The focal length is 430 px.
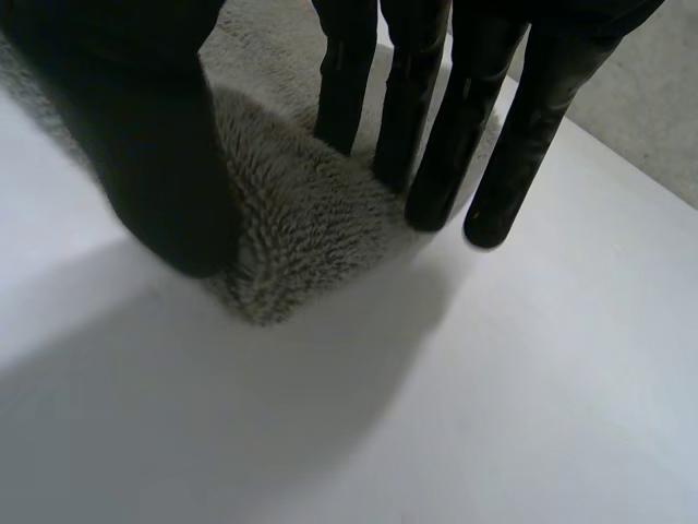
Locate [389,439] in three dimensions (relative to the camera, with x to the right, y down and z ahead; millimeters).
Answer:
(17, 67, 159)

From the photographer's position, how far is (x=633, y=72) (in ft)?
1.803

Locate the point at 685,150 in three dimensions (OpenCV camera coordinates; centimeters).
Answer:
(44.1, -14.0, 55.1)

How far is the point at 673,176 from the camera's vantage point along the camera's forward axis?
56.8cm

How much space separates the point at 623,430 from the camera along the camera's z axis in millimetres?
200

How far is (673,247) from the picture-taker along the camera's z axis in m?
0.374

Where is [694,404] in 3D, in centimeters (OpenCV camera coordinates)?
(18.8, 7.8, 22.9)

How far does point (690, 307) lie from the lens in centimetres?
29.5

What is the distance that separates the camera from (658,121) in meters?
0.555

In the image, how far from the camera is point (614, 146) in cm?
58.9

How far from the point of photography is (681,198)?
0.573 m

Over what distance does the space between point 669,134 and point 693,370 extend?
44.3 centimetres

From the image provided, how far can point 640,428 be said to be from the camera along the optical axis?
0.205m
